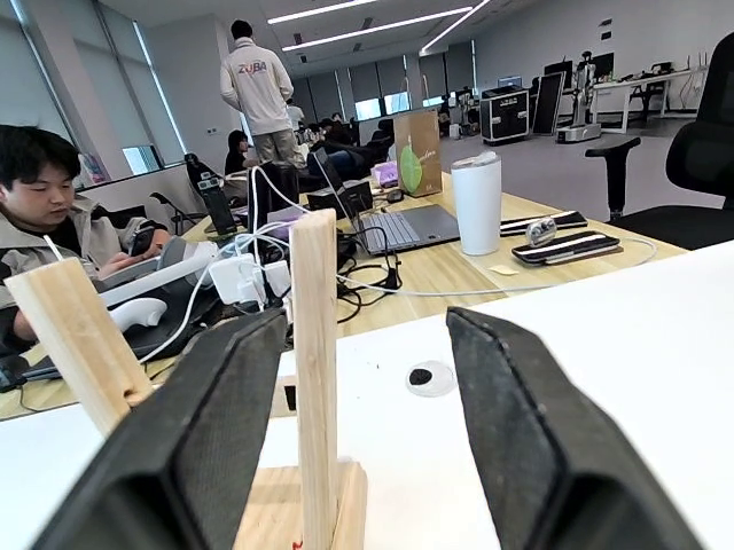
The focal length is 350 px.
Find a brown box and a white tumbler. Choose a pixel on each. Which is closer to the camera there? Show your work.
Brown box: at (419, 149), depth ≈ 120.1 cm
White tumbler: at (476, 202), depth ≈ 62.2 cm
Comparison: 62.2 < 120.1
Closer to the camera: white tumbler
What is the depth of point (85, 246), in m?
1.064
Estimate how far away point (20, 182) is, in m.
0.890
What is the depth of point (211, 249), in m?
0.713
